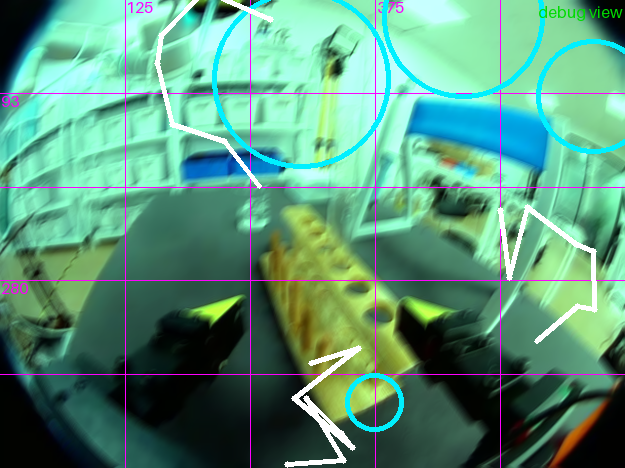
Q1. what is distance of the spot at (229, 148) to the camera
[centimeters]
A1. 203.5 cm

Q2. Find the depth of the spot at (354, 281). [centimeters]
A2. 17.0 cm

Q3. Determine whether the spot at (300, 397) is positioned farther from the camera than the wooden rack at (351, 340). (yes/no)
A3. No

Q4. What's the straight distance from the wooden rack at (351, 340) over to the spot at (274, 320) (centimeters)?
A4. 8.7 cm

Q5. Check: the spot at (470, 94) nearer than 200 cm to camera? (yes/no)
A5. No

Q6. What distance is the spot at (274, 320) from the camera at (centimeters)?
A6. 22.5 cm

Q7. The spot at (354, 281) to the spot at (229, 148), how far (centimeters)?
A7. 227.4 cm

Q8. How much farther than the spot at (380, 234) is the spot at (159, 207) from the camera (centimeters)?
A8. 6.6 cm

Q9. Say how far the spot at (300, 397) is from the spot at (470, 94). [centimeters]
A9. 489.9 cm

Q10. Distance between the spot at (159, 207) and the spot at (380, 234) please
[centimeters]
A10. 56.8 cm

